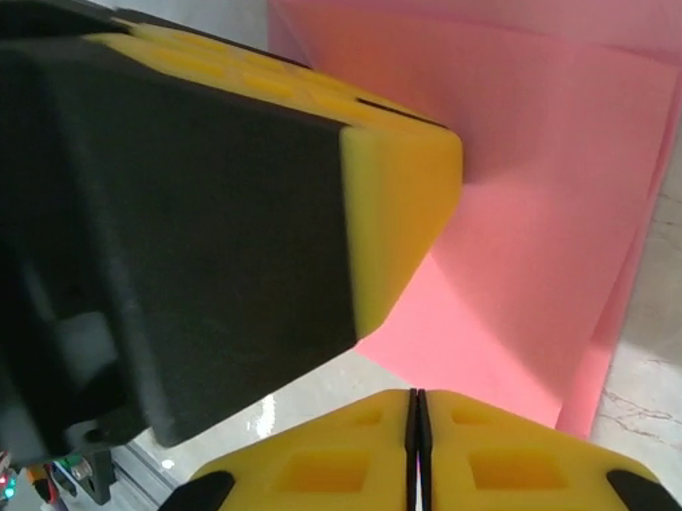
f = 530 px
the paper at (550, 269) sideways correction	Right by 1 in.
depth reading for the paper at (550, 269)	4 in.
